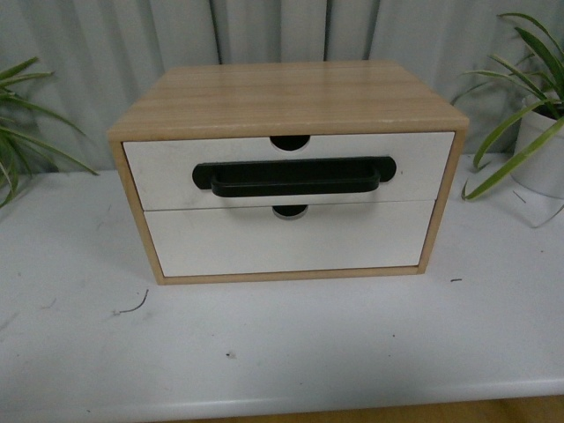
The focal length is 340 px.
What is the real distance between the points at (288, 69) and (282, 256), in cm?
31.6
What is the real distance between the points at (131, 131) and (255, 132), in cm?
11.6
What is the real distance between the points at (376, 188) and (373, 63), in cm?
31.9
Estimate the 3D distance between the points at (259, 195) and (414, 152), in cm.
16.0
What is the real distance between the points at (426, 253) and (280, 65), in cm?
37.4
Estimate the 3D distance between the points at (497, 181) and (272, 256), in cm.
38.6
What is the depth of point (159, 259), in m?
0.416
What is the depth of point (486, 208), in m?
0.583
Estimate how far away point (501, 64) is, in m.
0.593
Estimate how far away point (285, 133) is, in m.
0.329
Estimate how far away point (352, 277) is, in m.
0.435
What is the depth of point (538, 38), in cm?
53.9
